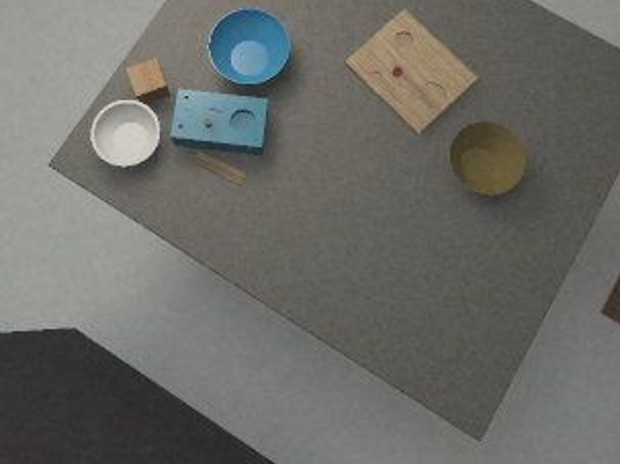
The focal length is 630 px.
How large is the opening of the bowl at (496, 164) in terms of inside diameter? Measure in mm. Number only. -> 110
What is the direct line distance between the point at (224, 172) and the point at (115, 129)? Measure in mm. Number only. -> 185
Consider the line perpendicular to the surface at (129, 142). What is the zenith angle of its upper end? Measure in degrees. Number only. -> 1
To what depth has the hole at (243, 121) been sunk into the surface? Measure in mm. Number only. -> 14
